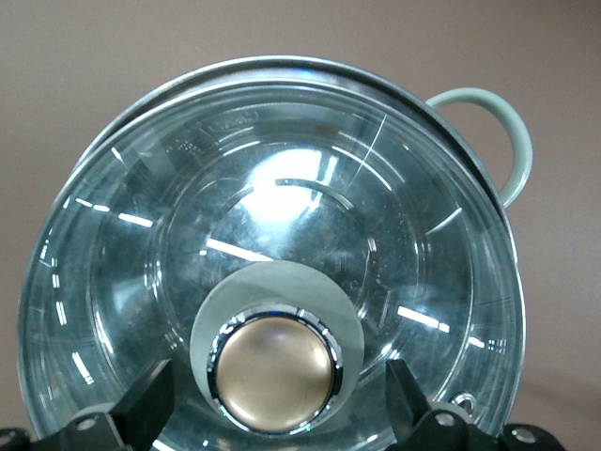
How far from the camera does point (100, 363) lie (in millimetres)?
171

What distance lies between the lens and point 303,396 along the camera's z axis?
12.4 cm

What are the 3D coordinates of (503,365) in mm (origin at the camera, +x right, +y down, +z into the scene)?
(89, 60, 160)

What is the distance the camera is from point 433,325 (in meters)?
0.17

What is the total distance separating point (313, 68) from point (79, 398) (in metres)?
0.18

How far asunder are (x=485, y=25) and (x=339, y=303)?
0.935ft

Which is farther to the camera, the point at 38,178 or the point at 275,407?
the point at 38,178

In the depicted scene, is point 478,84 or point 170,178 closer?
point 170,178

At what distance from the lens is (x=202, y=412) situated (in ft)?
0.55

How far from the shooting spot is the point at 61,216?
0.497ft

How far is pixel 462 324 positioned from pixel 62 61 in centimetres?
34.7

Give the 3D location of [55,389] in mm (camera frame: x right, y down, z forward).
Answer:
(-110, 71, 160)

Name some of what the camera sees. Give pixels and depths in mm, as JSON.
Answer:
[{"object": "tan knob", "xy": [272, 372], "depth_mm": 124}, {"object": "lid", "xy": [282, 187], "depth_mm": 167}]

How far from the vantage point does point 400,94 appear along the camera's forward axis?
14.3cm

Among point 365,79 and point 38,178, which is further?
point 38,178

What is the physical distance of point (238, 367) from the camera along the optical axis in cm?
12.3

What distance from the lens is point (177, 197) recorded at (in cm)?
16.9

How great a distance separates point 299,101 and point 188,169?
2.28 inches
